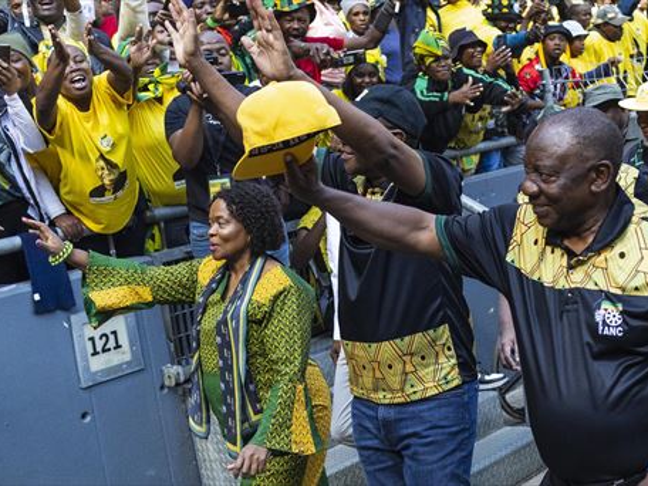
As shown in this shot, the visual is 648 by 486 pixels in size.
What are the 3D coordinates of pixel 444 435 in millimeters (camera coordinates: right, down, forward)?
(444, 713, 4254)

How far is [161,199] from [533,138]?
3.68 metres

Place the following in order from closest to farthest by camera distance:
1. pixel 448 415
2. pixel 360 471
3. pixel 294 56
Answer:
pixel 448 415 < pixel 360 471 < pixel 294 56

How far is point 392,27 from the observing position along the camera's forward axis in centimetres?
941

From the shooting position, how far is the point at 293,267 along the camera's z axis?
6.32 meters

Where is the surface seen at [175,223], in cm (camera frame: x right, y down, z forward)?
(-84, -11, 654)

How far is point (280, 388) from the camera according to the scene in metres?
4.47

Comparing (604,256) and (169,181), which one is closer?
(604,256)

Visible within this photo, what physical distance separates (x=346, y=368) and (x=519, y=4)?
7.09m

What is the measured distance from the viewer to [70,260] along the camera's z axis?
4657 mm

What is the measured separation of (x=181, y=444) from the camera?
5927 millimetres

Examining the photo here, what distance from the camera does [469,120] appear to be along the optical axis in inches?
335

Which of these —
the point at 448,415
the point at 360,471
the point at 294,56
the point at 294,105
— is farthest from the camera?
the point at 294,56

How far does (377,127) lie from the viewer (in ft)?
11.7

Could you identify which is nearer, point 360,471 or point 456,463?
point 456,463

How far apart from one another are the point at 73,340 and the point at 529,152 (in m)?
2.96

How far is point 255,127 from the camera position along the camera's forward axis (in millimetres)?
3028

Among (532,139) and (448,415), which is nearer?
(532,139)

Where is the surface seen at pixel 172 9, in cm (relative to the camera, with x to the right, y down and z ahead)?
(-51, -79, 392)

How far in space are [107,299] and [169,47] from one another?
2.48 metres

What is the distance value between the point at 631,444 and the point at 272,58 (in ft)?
5.11

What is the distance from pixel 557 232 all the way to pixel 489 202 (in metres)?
4.96

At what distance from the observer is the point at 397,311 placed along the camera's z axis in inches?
168
